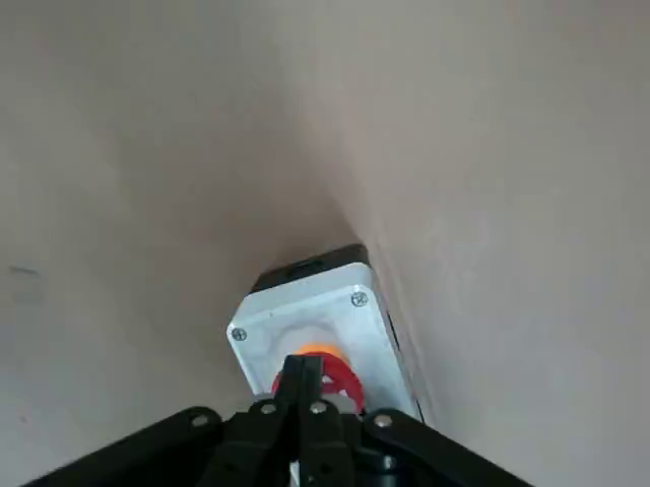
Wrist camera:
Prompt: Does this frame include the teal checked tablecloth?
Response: no

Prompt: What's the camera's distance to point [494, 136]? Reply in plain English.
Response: Estimated at 8.1 inches.

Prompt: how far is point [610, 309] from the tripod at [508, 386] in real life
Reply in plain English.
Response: I don't see any tripod in this image.

